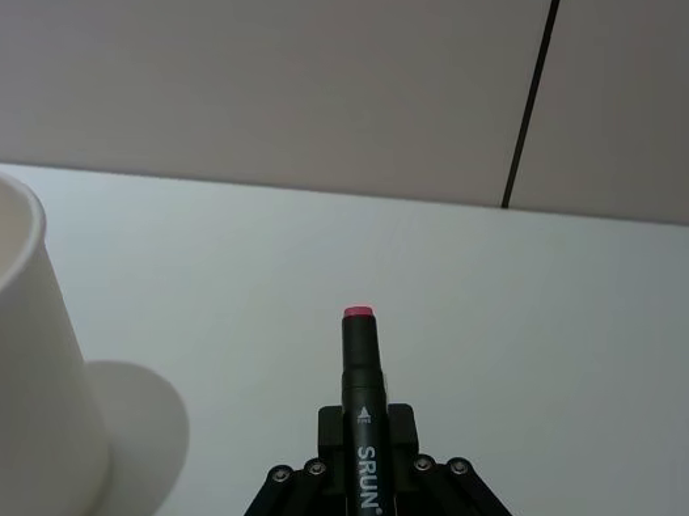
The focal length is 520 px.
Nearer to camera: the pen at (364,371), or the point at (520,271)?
the pen at (364,371)

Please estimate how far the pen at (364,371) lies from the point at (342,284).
about 14.1cm

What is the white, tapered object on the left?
A cup

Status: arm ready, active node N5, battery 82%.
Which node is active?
The active node is N5.

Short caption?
Gripper holding a black marker near a white cup

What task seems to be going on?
Moving a marker, perhaps to a cup

